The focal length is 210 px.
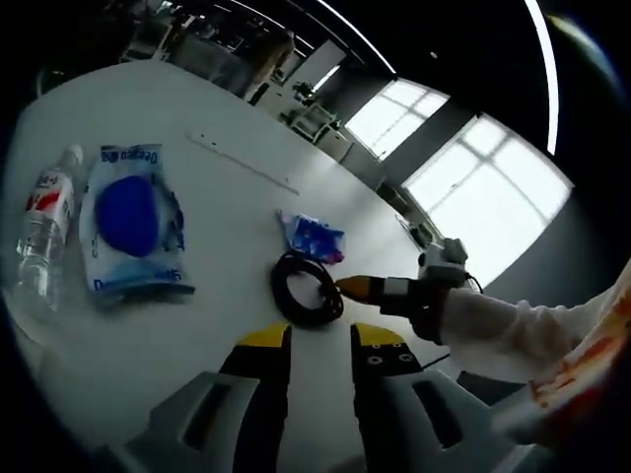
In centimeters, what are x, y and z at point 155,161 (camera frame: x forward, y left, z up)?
(20.0, 22.3, 9.8)

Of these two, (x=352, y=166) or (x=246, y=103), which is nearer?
(x=246, y=103)

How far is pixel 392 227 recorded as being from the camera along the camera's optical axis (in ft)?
3.48

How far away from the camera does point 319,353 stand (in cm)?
23.1

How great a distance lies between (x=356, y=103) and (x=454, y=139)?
8.838 ft

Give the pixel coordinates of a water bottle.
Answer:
[44,232]

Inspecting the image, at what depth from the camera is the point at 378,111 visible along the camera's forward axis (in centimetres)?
360.2

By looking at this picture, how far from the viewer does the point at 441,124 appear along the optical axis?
2.44 meters

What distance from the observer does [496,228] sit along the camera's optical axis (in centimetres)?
167.0

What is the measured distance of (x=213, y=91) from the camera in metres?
0.58

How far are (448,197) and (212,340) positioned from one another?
8.929 feet

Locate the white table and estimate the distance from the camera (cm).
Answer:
(197,89), 49.3 cm

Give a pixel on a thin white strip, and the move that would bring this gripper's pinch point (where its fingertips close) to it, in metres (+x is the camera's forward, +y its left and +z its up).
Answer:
(242, 163), offset (0.272, 0.164, 0.200)

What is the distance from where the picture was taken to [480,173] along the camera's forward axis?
6.332 ft

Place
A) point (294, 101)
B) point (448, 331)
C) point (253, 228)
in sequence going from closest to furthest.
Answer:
point (448, 331)
point (253, 228)
point (294, 101)

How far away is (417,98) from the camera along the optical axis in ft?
9.73

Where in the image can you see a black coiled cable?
(308, 292)

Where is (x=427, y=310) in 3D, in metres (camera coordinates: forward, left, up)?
(0.241, -0.143, -0.103)

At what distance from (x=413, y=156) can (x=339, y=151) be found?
1.26 m

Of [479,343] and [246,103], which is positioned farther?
[246,103]

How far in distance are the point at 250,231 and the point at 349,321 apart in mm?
209
